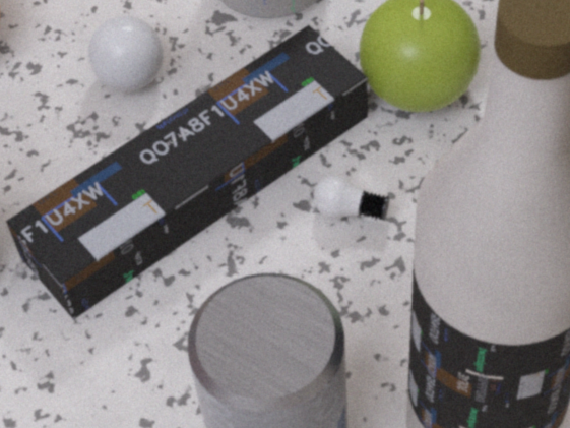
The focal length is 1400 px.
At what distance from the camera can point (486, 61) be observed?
2.667ft

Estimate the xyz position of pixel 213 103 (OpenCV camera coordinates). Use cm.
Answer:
(-3.8, -6.0, 75.9)

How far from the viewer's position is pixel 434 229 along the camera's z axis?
51.9cm

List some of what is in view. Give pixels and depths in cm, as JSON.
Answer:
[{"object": "ball", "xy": [125, 53], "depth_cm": 78.1}, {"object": "box", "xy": [189, 170], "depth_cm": 73.5}, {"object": "bulb", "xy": [347, 199], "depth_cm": 74.1}, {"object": "can", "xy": [270, 371], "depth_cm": 57.1}]

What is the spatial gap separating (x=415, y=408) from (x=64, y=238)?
20.2 centimetres

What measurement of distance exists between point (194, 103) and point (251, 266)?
0.095m

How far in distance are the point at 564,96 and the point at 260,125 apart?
313 mm

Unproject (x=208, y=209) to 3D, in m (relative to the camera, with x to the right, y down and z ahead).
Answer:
(-0.041, -0.002, 0.746)

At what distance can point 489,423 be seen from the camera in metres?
0.601

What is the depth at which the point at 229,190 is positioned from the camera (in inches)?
29.41

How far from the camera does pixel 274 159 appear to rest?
75.7 centimetres

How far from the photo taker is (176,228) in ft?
2.418

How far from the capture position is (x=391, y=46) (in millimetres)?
751

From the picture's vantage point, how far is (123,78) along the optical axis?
78.8 centimetres
